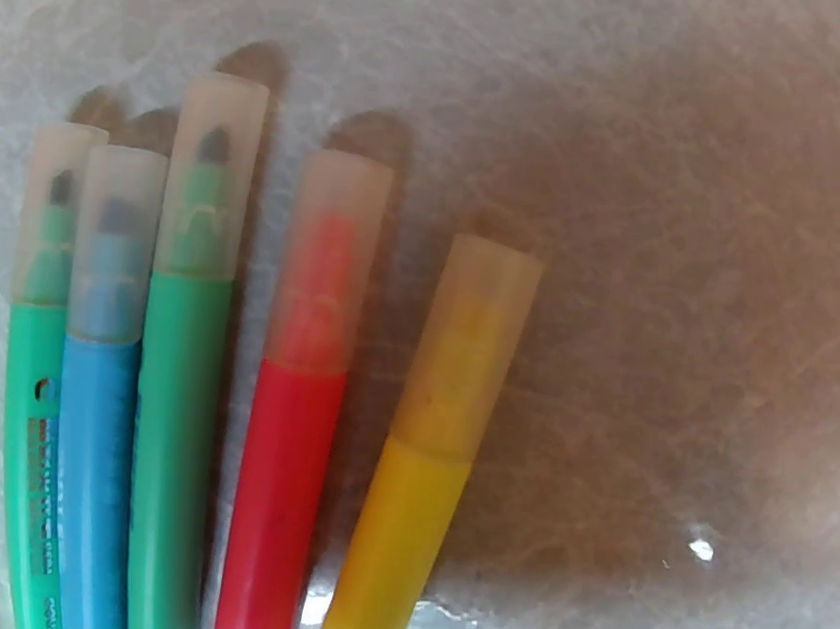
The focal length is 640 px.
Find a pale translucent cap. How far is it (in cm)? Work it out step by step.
Location: (343, 189)
Edges: (302, 370), (351, 154)
Span in the image = √((351 - 302)² + (370 - 154)²) = 221 px
True span ≈ 3.8 cm
Distance = focal length × true span / span in the image = 640 × 3.8 / 221 = 11.0 cm
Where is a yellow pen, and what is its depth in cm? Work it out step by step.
Location: (487, 286)
Edges: (359, 519), (440, 547)
Span in the image = √((440 - 359)² + (547 - 519)²) = 86 px
True span ≈ 1.5 cm
Distance = focal length × true span / span in the image = 640 × 1.5 / 86 = 11.2 cm
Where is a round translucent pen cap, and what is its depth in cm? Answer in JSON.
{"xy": [221, 121], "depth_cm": 10.4}
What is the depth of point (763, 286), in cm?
9.8
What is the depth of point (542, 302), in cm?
10.6
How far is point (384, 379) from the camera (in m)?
0.11
